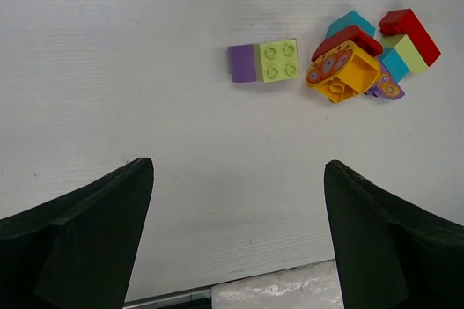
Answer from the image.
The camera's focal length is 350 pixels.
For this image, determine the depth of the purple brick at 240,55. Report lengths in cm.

29.2 centimetres.

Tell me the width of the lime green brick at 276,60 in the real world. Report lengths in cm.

3.4 centimetres.

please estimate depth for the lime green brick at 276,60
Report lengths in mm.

276 millimetres.

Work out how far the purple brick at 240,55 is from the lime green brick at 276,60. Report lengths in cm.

3.4 centimetres.

